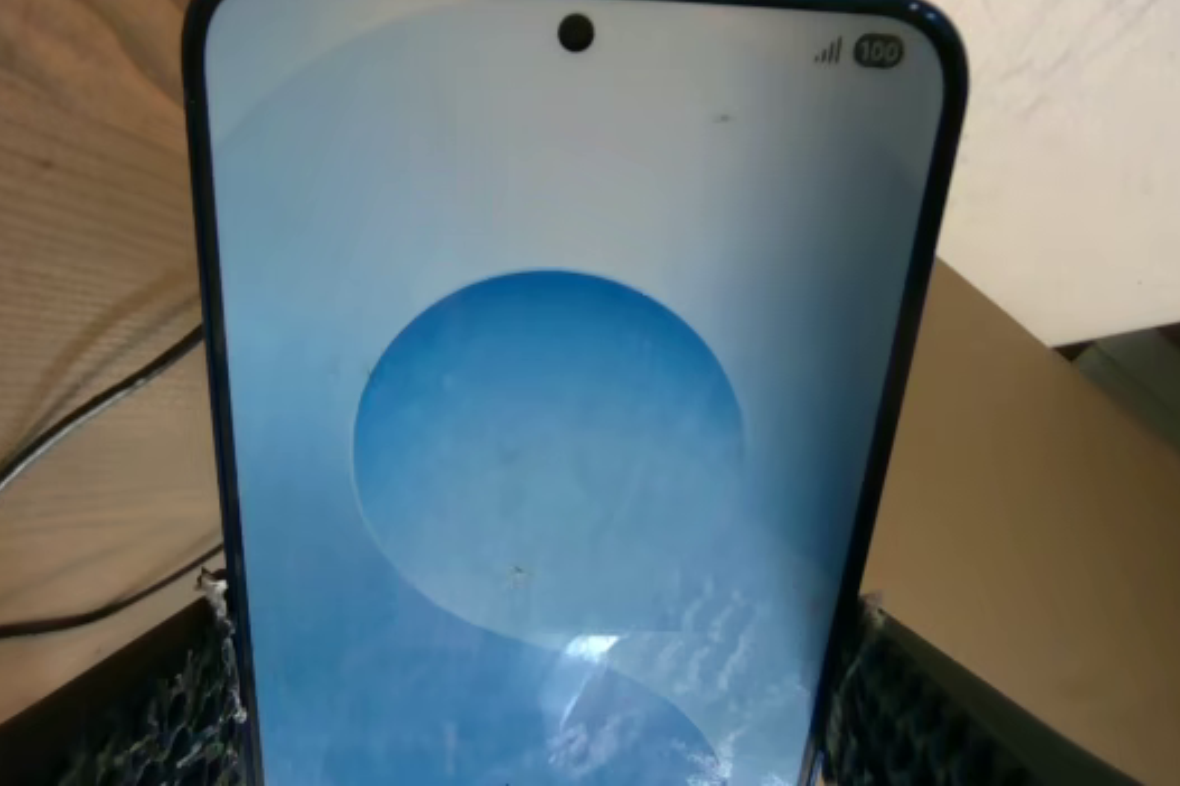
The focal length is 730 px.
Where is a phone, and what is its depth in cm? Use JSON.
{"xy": [569, 193], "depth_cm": 6.9}
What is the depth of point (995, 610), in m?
0.796
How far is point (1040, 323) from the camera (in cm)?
79.0
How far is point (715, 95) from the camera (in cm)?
6.6
